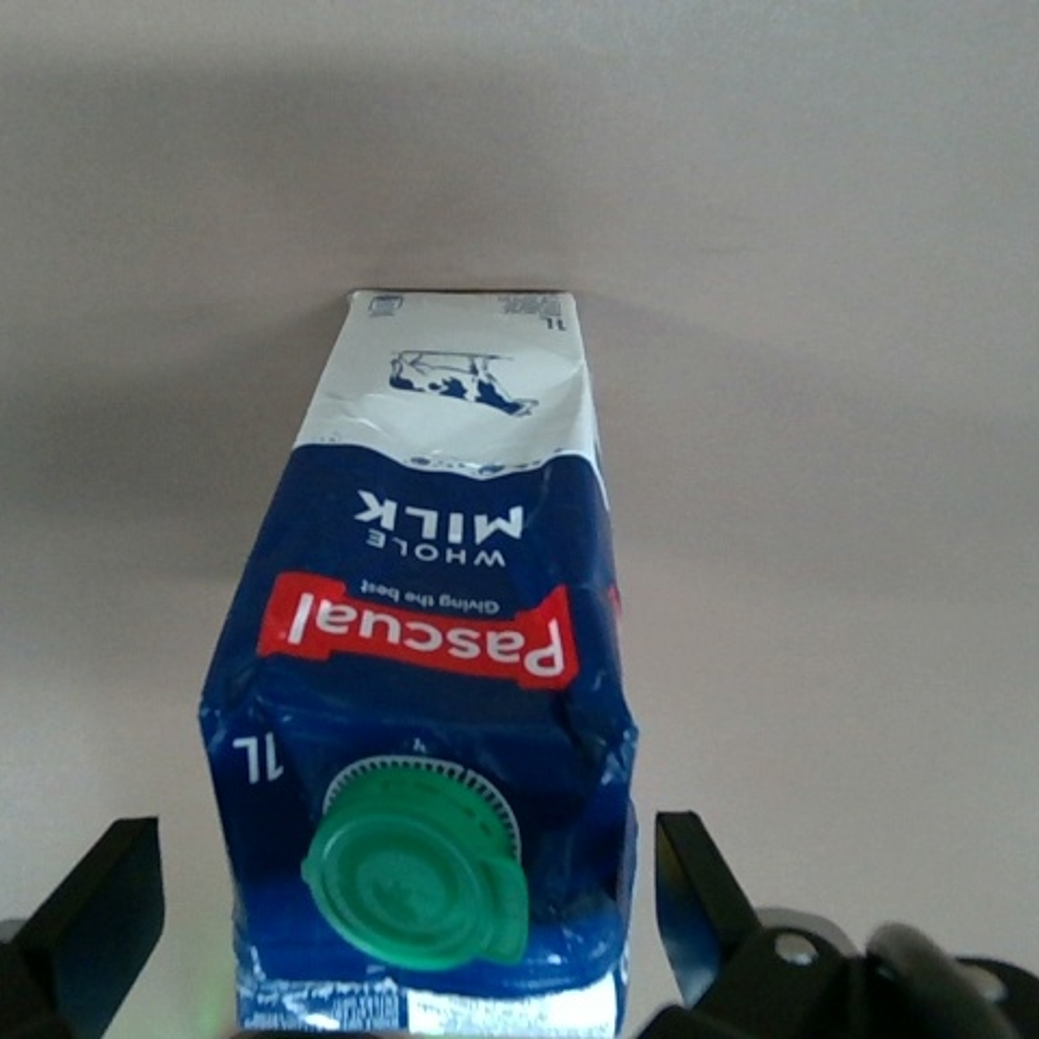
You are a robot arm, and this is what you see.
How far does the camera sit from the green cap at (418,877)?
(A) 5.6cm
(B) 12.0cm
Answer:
(B) 12.0cm
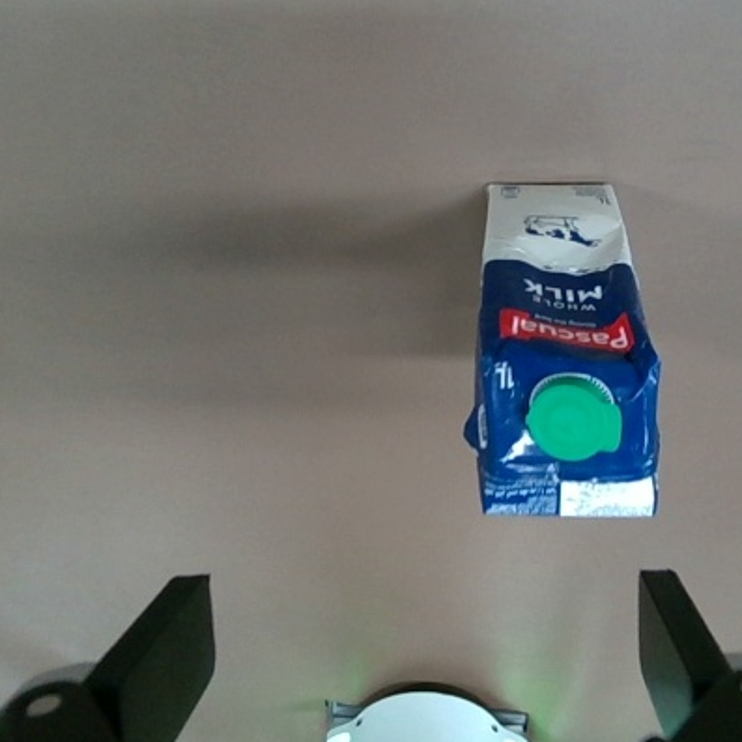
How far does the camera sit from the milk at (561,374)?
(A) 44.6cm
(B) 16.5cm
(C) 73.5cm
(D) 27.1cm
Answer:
(D) 27.1cm
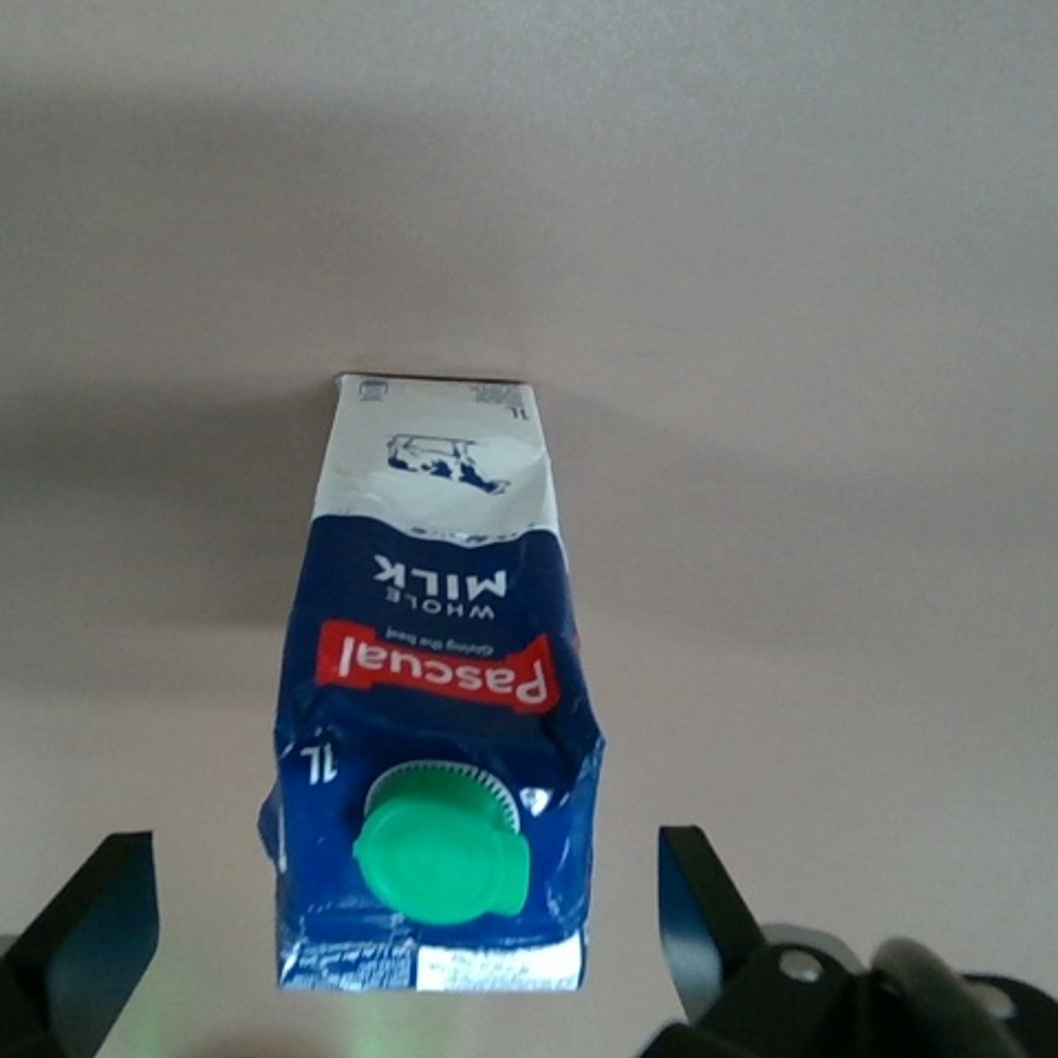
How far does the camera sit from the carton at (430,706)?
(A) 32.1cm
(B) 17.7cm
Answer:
(B) 17.7cm
